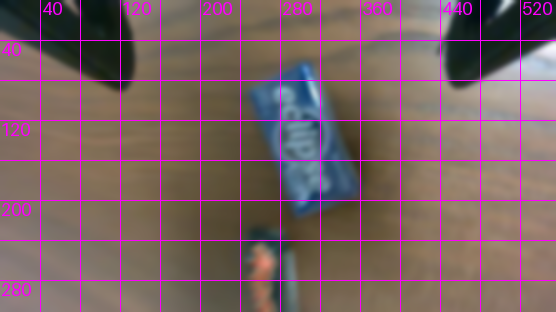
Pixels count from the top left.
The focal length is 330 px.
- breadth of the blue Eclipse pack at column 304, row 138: 40 mm
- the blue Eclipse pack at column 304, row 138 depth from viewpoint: 177 mm
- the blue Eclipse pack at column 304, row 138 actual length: 76 mm
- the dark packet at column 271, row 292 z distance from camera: 201 mm
